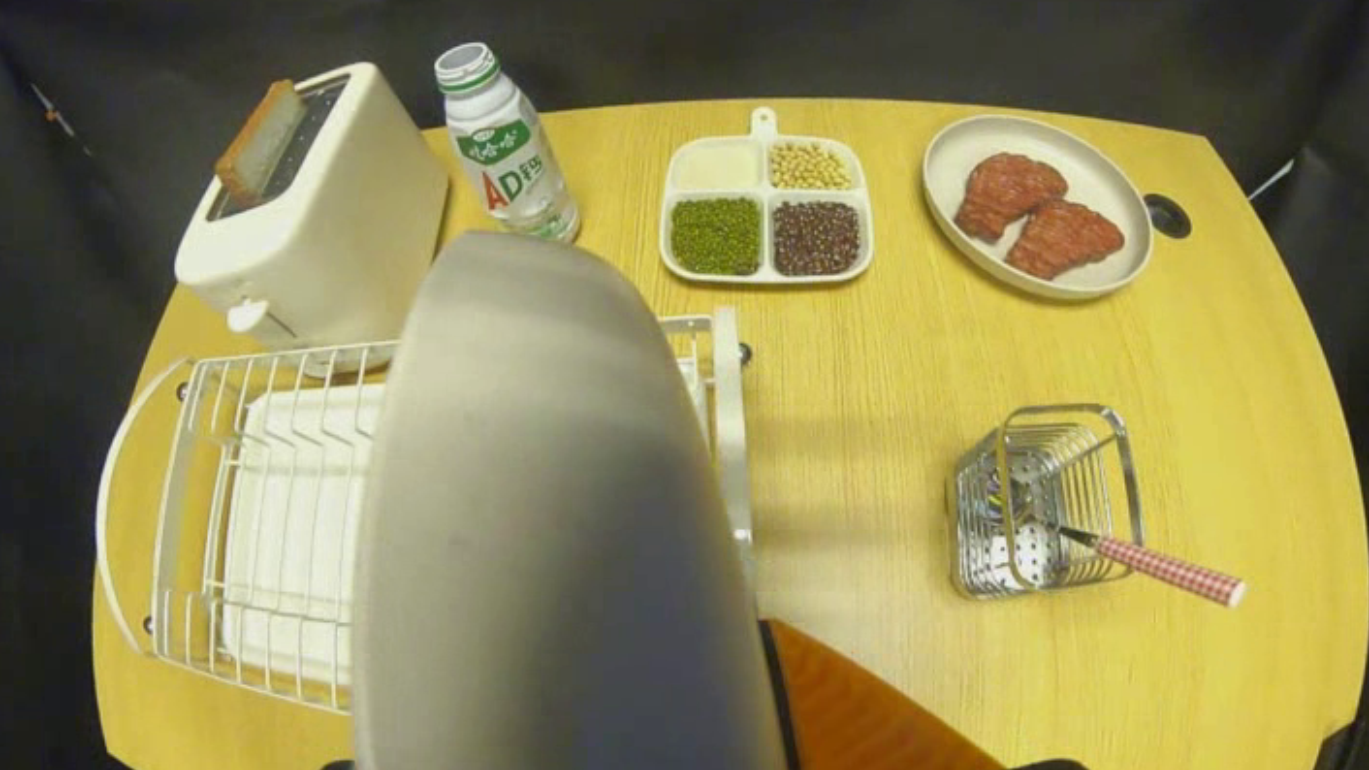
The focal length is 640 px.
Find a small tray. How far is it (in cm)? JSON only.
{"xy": [726, 161], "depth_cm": 48.5}
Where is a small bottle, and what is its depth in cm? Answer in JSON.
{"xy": [493, 123], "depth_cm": 33.3}
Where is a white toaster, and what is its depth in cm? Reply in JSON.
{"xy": [303, 258], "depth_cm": 30.3}
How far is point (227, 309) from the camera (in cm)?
30.9
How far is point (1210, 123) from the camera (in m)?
0.568
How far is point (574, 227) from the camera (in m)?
0.464
